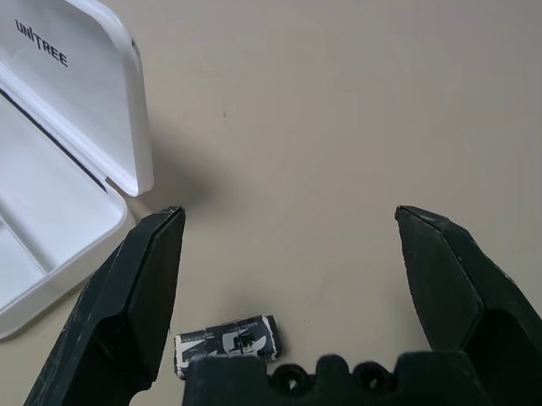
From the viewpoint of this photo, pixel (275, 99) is 257 mm away.
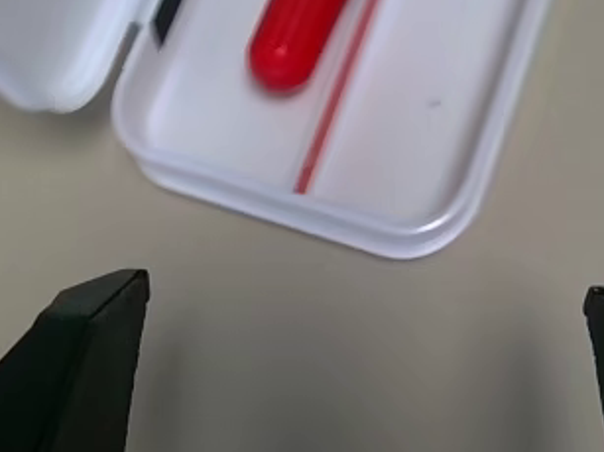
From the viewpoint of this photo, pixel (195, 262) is 183 mm away.
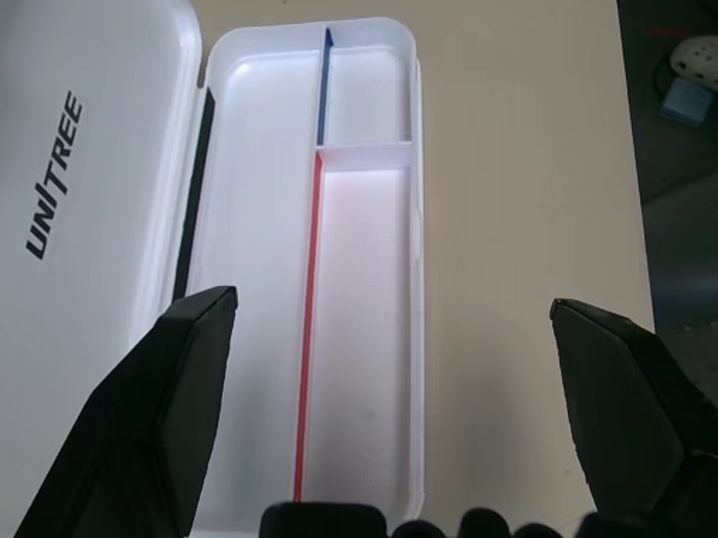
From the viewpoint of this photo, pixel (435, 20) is 252 mm away.
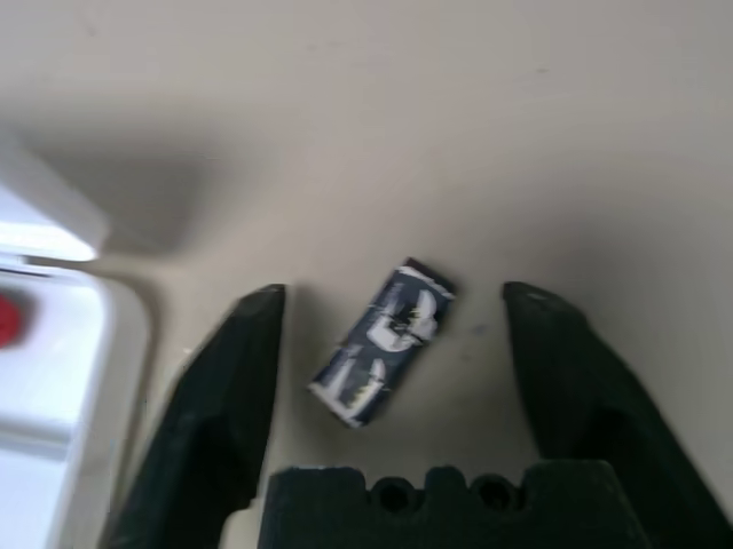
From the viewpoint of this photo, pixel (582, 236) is 125 mm away.
